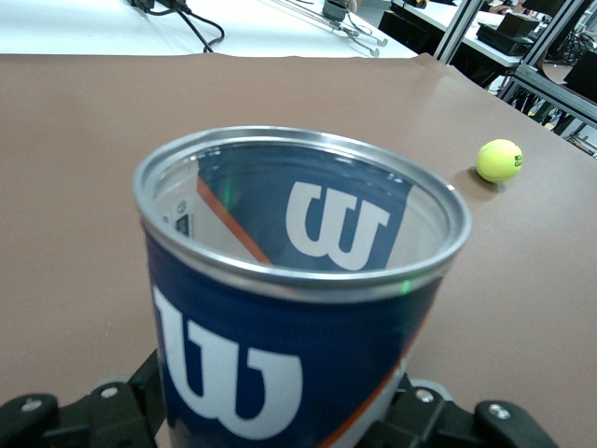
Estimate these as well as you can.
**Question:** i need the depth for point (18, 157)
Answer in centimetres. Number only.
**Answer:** 33.8

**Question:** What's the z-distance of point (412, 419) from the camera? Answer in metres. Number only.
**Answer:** 0.097

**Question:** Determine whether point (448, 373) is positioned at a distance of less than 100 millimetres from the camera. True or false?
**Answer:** False

